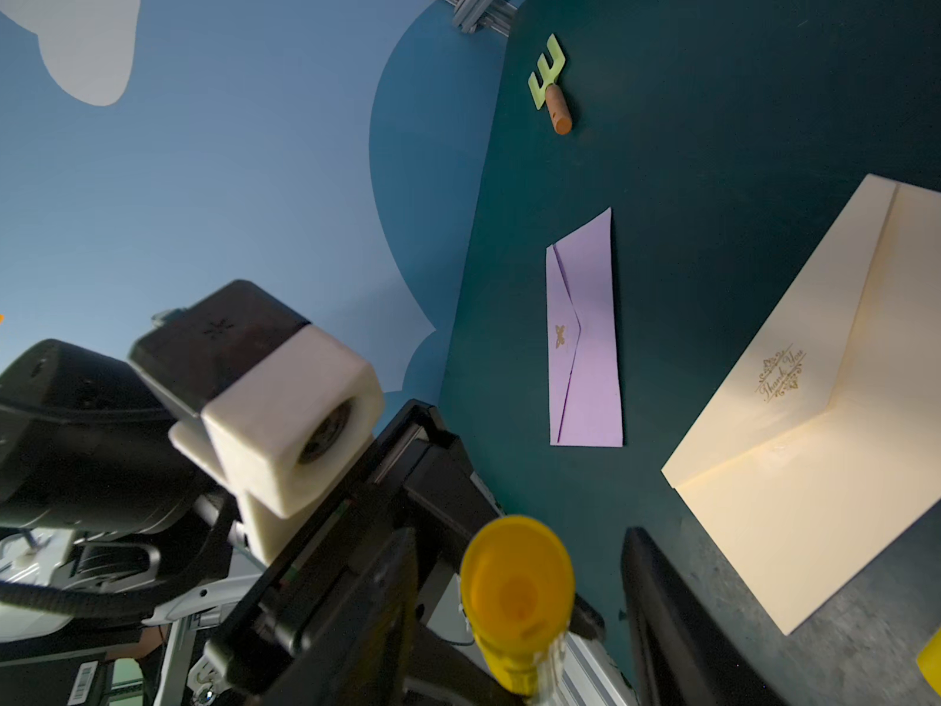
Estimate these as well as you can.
If you had to move the cream envelope at pixel (861, 427) by hand to line it up with the gripper, which sideways direction in the image would you move it?
Left
Tell me: is the cream envelope at pixel (861, 427) closer to or farther from the camera than the purple envelope at pixel (586, 342)?
Closer
To line up with the purple envelope at pixel (586, 342), does the gripper go right or left?
Right
